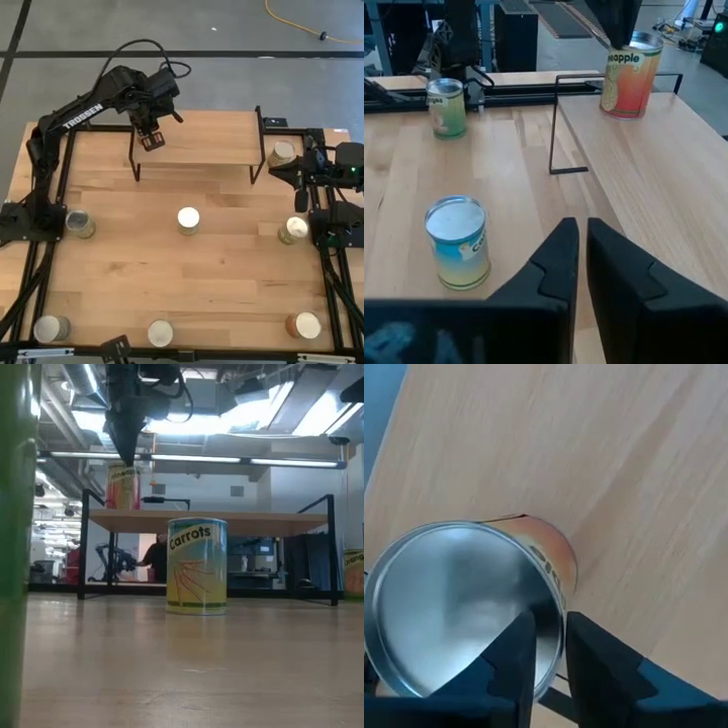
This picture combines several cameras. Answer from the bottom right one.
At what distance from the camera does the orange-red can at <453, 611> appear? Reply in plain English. 0.122 m, roughly.
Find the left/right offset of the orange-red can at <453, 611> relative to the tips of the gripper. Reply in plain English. Roughly 0.031 m left.
